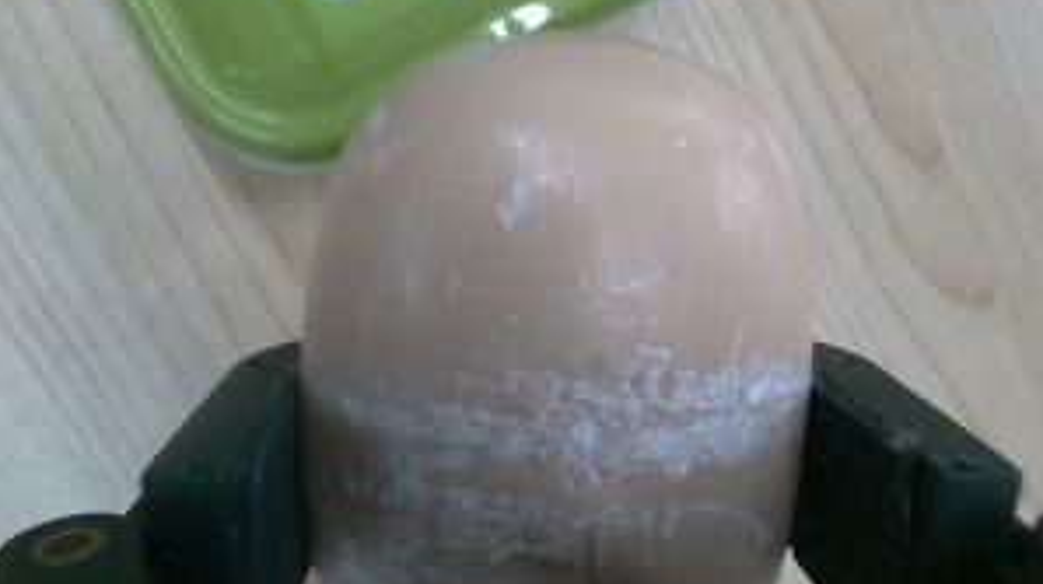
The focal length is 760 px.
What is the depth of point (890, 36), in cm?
14.6
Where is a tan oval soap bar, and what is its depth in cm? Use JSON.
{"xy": [558, 344], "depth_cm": 6.3}
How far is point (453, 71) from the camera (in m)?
0.067
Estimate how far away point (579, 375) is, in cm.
6.3
